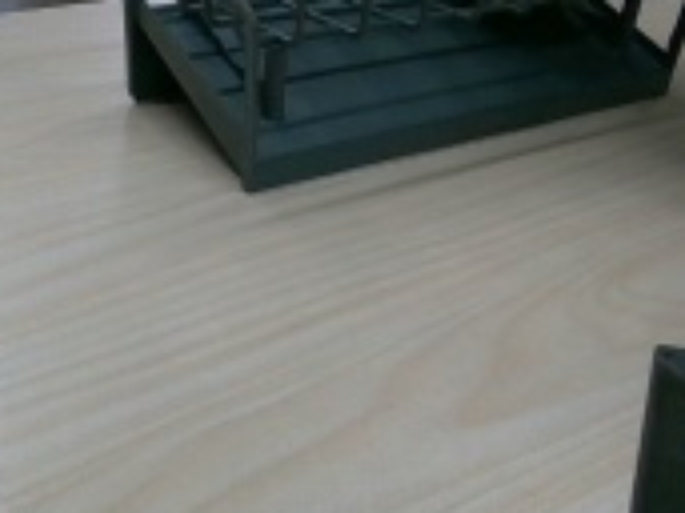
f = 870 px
Question: Depth reading at the basket at [398, 50]?
(A) 83 millimeters (B) 174 millimeters (C) 753 millimeters (D) 362 millimeters
Answer: D

Question: Estimate the camera's range to the spot at [198, 366].
(A) 216 millimeters (B) 449 millimeters
Answer: A

Question: Between the spot at [450, 74] and the spot at [314, 502], what's closest to the camera?
(A) the spot at [450, 74] (B) the spot at [314, 502]
Answer: B

Question: How much is the distance from the spot at [534, 318] to the basket at [398, 50]?
(A) 152 millimeters (B) 248 millimeters
Answer: A

Question: So how far is the spot at [654, 302] from the spot at [450, 74]?
(A) 87 millimeters (B) 55 millimeters (C) 138 millimeters (D) 219 millimeters
Answer: C

Question: How far is the spot at [314, 334] from where the picture was taken?
(A) 233 millimeters (B) 136 millimeters (C) 397 millimeters
Answer: A

Question: Quick one: the spot at [654, 302] or the spot at [226, 166], which is farther out from the camera?
(A) the spot at [654, 302] (B) the spot at [226, 166]
Answer: B

